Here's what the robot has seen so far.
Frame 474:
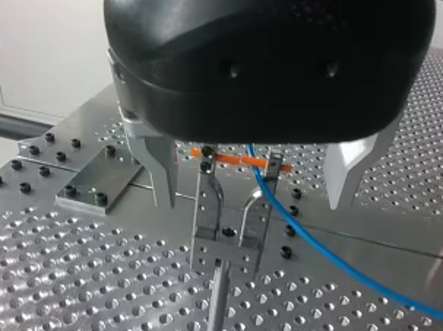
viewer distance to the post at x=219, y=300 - 21.8 centimetres
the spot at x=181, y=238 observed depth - 37.4 centimetres
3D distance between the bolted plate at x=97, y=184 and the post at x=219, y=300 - 23.7 centimetres
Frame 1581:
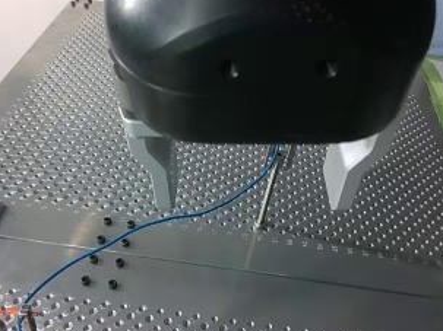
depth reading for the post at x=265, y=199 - 56.4 centimetres
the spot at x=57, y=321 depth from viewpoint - 45.6 centimetres
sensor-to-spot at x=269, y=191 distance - 55.4 centimetres
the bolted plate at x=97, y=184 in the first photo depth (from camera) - 41.8 centimetres
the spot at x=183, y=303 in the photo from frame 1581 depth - 49.0 centimetres
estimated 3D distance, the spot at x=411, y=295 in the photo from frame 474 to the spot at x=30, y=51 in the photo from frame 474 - 179.4 centimetres
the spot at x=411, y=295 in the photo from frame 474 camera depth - 34.6 centimetres
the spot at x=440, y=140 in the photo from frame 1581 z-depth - 80.4 centimetres
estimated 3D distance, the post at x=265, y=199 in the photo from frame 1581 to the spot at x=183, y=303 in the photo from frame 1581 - 16.6 centimetres
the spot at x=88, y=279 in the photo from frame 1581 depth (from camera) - 49.7 centimetres
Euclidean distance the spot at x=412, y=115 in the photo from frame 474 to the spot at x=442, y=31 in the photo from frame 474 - 88.8 centimetres
